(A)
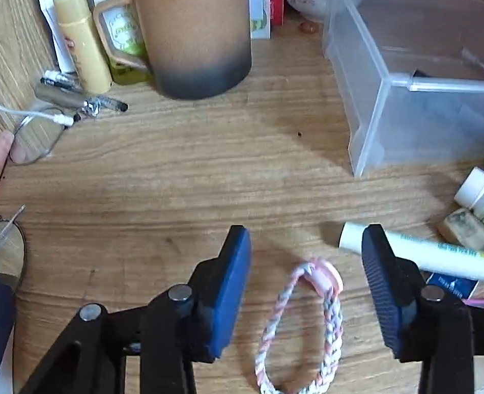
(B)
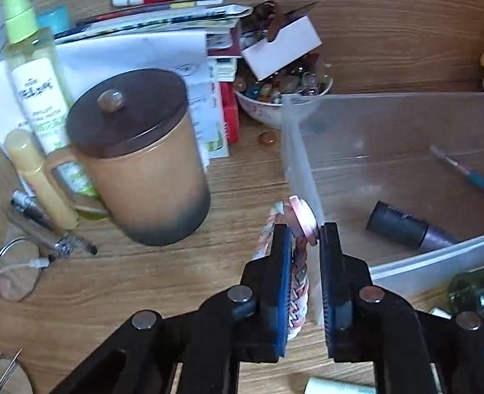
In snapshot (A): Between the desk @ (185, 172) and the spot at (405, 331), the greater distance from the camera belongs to the desk @ (185, 172).
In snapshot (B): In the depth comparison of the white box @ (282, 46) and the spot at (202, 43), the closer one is the spot at (202, 43).
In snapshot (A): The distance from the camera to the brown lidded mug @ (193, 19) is 180 millimeters.
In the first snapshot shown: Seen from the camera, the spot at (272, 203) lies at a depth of 186 millimeters.
